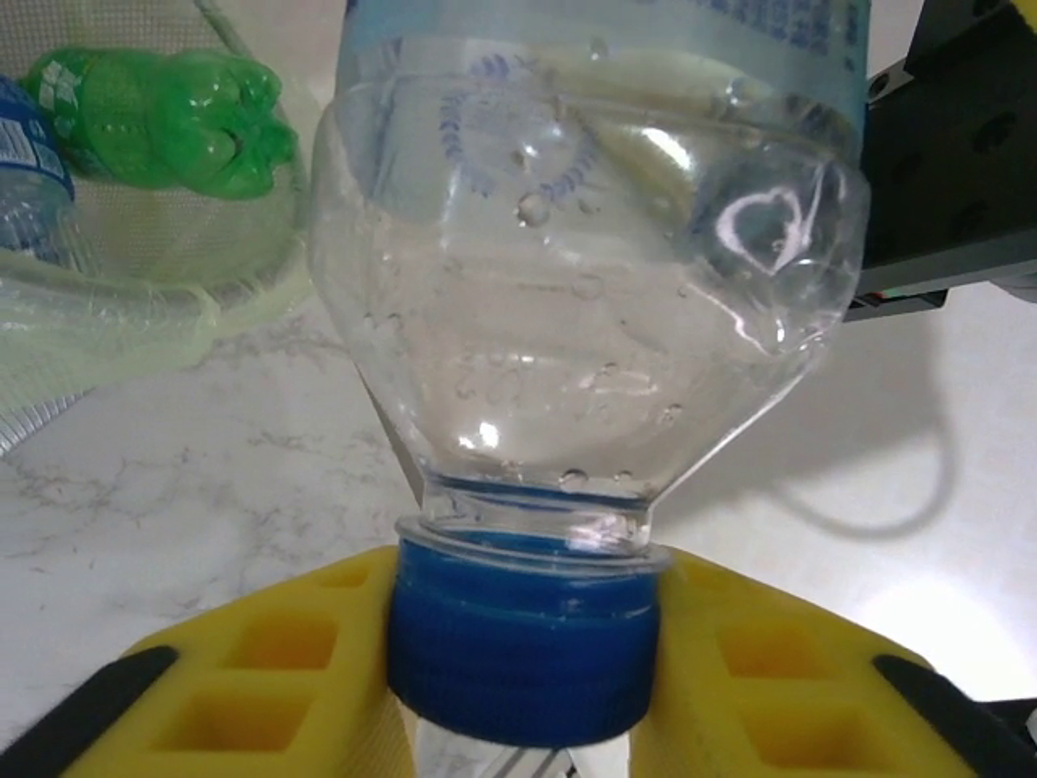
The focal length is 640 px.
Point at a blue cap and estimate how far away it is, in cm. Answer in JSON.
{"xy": [527, 657], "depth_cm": 6.9}
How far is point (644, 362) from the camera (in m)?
0.074
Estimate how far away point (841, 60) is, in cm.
7.3
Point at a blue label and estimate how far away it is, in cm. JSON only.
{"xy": [26, 138], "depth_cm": 24.7}
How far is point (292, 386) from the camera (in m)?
0.658
